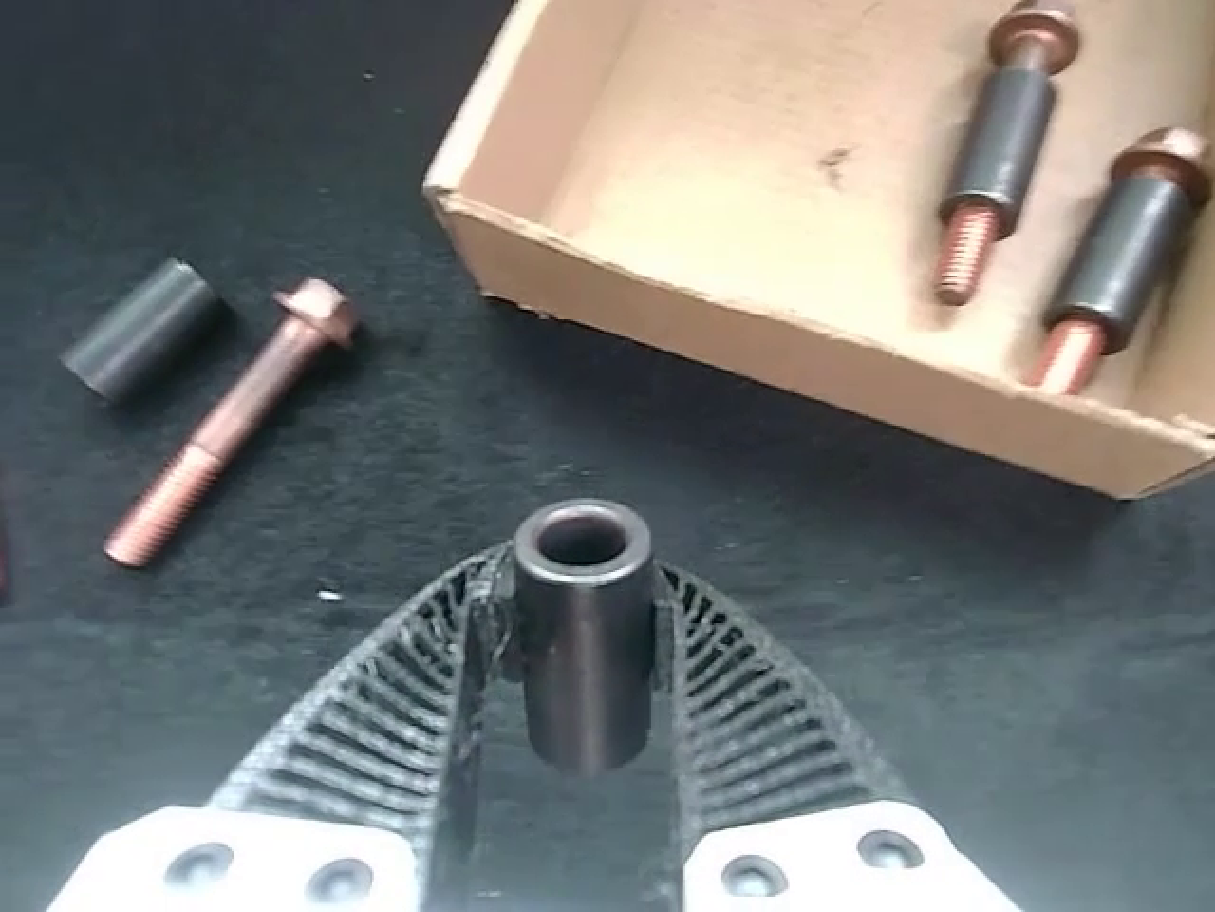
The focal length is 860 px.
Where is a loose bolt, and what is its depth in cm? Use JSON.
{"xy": [230, 428], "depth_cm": 18.9}
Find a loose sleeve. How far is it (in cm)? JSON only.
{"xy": [141, 327], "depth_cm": 19.2}
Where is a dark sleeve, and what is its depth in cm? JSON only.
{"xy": [583, 637], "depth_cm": 10.9}
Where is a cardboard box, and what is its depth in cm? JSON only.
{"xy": [760, 327], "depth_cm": 16.1}
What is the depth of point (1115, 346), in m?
0.171
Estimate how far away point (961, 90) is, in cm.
20.4
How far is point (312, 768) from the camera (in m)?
0.086
